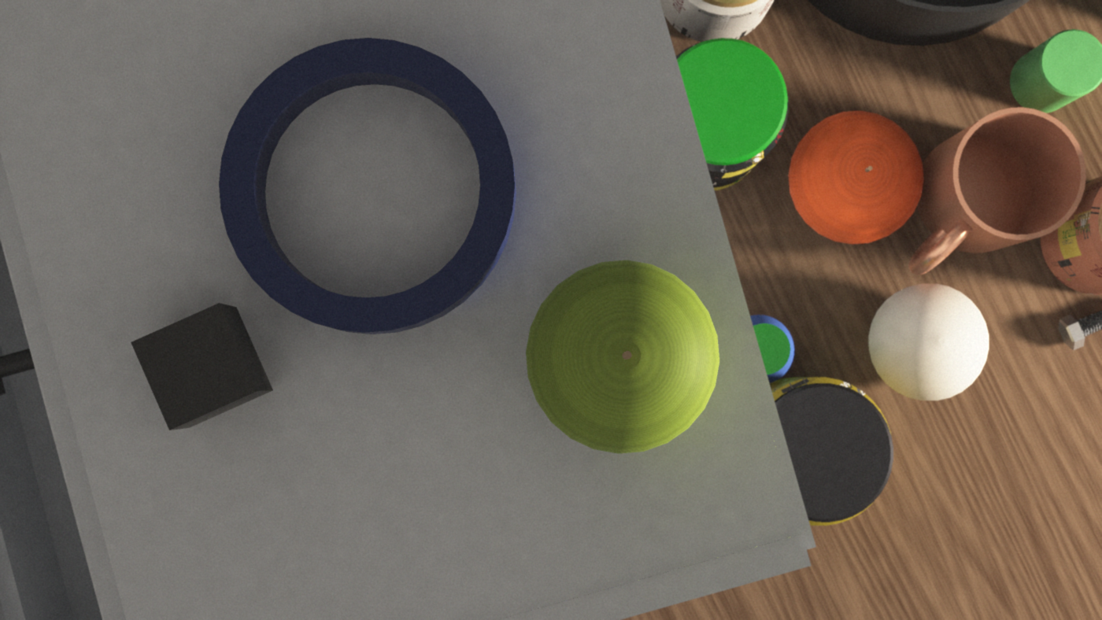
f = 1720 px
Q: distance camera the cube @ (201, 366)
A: Approximately 22.3 inches.
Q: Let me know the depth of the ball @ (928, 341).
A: Approximately 40.3 inches.
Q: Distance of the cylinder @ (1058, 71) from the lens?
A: Approximately 40.7 inches.
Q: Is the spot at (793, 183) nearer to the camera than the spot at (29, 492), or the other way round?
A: The spot at (29, 492).
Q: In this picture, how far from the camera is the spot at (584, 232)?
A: Approximately 23.7 inches.
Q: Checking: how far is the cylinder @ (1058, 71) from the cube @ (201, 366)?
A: Approximately 25.5 inches.
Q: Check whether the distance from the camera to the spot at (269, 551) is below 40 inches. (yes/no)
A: Yes.
